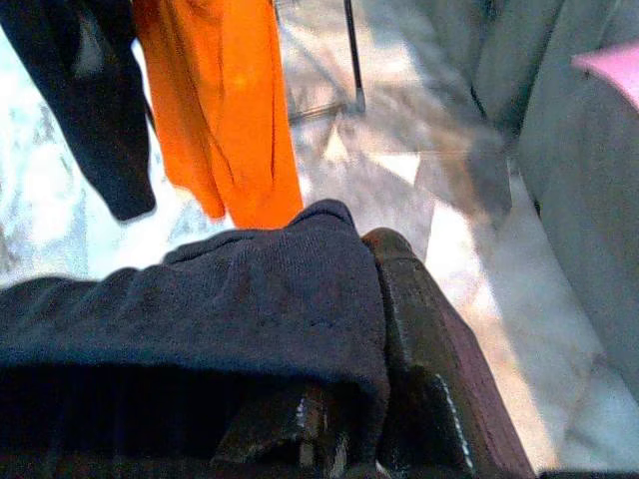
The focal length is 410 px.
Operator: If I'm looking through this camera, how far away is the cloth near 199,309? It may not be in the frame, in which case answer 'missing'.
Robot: Close to 69 millimetres.
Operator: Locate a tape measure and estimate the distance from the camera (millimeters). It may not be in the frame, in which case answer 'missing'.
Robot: missing
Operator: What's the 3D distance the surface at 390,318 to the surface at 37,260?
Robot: 1108 millimetres
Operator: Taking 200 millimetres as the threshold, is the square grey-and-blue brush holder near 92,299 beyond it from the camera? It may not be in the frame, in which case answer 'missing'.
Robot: missing
